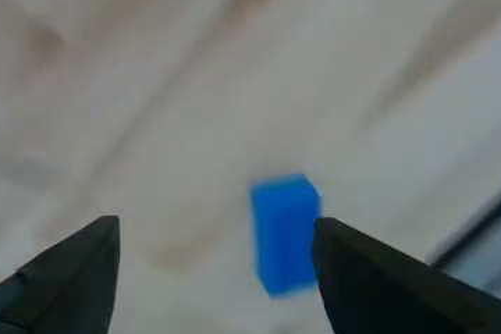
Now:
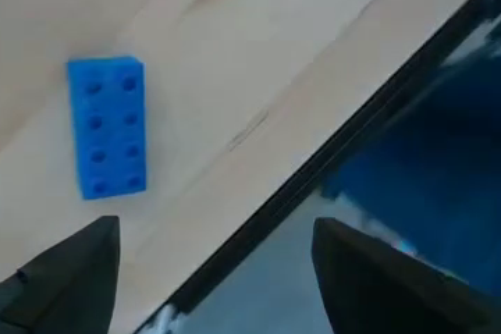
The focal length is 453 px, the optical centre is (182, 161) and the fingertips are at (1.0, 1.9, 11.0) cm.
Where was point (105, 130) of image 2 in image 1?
[280, 242]
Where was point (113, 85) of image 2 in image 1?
[290, 209]
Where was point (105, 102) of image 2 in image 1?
[282, 221]
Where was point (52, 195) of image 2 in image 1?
[240, 292]
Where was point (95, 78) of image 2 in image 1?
[275, 202]
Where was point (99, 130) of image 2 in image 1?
[276, 242]
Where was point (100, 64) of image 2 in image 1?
[280, 191]
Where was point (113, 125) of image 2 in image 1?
[287, 240]
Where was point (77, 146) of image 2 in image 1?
[258, 255]
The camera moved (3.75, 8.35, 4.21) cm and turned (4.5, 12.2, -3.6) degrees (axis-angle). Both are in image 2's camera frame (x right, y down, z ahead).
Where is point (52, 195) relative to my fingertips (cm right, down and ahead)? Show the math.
Match in image 1: (240, 292)
Lens distortion: small
Without the rotation = (240, 292) rotated by (-4.5, -12.2, 3.6) degrees = (134, 332)
Disparity in y = 332 - 195 = 137 px
Pixels from centre = 332 - 161 = 171 px
Depth = (focal length · move down - pixels from centre · move ahead) / disparity = (453 · 8.35 - 171 · 4.21) / 137 = (3782.55 - 719.91) / 137 = 3062.64 / 137 = 22.4 cm
Right of the camera = (x - centre x) · depth / focal length = (52 - 182) · 22.4 / 453 = -6.4 cm
Down from the camera = (y - centre y) · depth / focal length = (195 - 161) · 22.4 / 453 = 1.7 cm
From the fingertips = (right, down, depth) - fingertips = (-6.4, 1.7, 22.4) - (1.0, 1.9, 11.0) = (-7.4, -0.2, 11.4) cm
Is that point where the fingertips would close? no
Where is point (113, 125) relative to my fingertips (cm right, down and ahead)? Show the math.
Match in image 1: (287, 240)
Lens distortion: small
Without the rotation = (287, 240) rotated by (-4.5, -12.2, 3.6) degrees = (183, 278)
Disparity in y = 278 - 125 = 153 px
Pixels from centre = 278 - 161 = 117 px
Depth = (focal length · move down - pixels from centre · move ahead) / disparity = (453 · 8.35 - 117 · 4.21) / 153 = (3782.55 - 492.57) / 153 = 3289.98 / 153 = 21.5 cm
Right of the camera = (x - centre x) · depth / focal length = (113 - 182) · 21.5 / 453 = -3.3 cm
Down from the camera = (y - centre y) · depth / focal length = (125 - 161) · 21.5 / 453 = -1.7 cm
From the fingertips = (right, down, depth) - fingertips = (-3.3, -1.7, 21.5) - (1.0, 1.9, 11.0) = (-4.3, -3.6, 10.5) cm
Is that point where the fingertips would close? no
